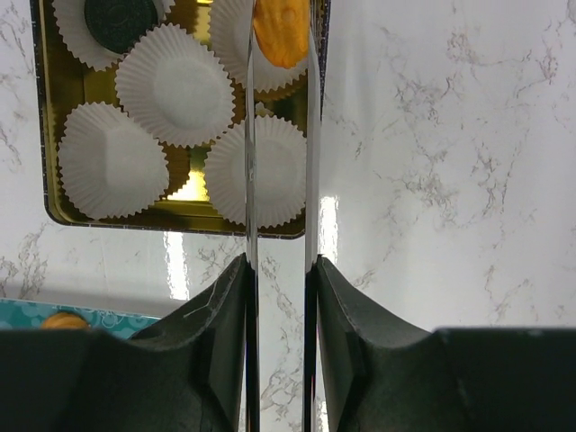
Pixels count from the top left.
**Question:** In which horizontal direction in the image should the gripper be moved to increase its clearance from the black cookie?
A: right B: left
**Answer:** A: right

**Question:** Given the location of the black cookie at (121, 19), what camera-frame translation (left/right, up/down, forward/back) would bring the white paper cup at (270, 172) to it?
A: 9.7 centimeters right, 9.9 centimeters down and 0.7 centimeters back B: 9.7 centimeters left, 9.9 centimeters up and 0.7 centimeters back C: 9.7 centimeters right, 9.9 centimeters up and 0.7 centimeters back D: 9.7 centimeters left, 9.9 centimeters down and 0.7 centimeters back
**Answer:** B: 9.7 centimeters left, 9.9 centimeters up and 0.7 centimeters back

